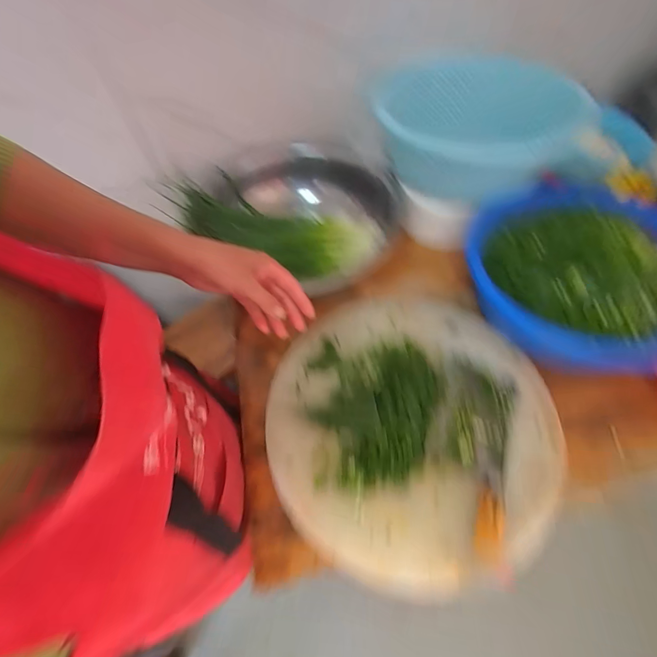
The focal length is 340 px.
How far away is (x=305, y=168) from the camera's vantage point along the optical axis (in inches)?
30.51

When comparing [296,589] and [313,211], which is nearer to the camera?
[313,211]

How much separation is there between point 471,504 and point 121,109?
919mm

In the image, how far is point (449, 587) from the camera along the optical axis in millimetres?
384

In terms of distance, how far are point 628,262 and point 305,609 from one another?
4.328 ft

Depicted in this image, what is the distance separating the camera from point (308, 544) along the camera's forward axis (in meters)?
0.430

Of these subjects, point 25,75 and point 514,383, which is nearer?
point 514,383

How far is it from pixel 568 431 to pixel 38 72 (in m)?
1.092

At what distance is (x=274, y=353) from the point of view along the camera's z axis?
0.588 m

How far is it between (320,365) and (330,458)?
0.483ft

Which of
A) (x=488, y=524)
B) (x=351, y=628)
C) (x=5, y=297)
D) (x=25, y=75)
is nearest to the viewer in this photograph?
(x=5, y=297)

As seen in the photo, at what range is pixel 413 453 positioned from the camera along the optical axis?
0.471 meters

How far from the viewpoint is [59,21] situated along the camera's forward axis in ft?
1.788

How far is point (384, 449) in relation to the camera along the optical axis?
1.563 feet

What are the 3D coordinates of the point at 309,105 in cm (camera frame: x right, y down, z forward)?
(-4.1, -49.2, 75.4)

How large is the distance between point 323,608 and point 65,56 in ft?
5.156

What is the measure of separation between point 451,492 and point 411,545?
0.081 meters

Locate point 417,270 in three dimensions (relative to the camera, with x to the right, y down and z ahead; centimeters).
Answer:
(18.8, -12.2, 72.2)

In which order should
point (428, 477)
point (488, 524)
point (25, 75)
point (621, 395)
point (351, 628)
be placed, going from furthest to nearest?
point (351, 628) → point (25, 75) → point (621, 395) → point (428, 477) → point (488, 524)

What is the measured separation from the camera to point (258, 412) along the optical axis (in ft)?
1.776

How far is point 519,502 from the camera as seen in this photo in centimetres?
43.3

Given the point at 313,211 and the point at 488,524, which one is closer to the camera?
the point at 488,524

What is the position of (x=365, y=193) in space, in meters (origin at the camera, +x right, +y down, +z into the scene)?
(0.080, -0.295, 0.743)
